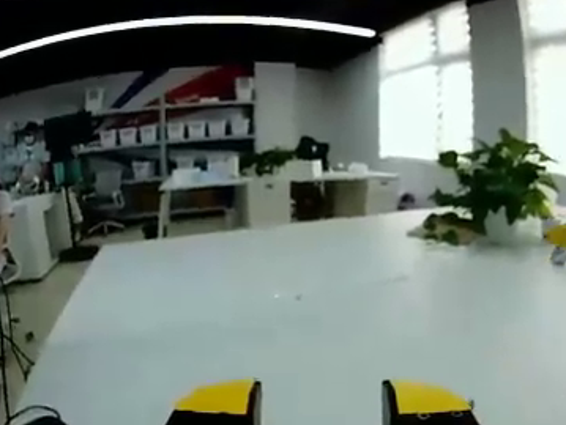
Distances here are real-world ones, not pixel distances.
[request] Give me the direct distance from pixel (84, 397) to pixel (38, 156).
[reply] 4.82 meters
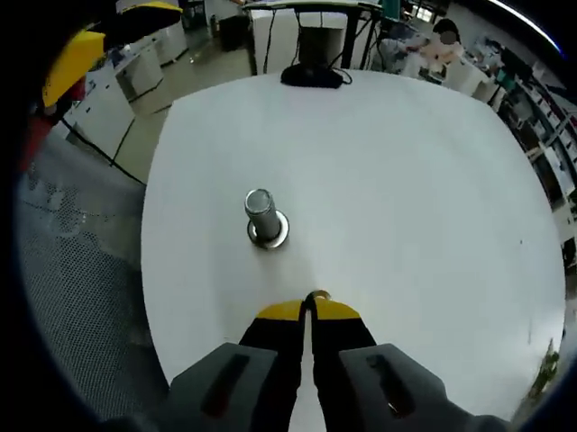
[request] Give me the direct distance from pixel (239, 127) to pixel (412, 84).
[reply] 0.44 meters
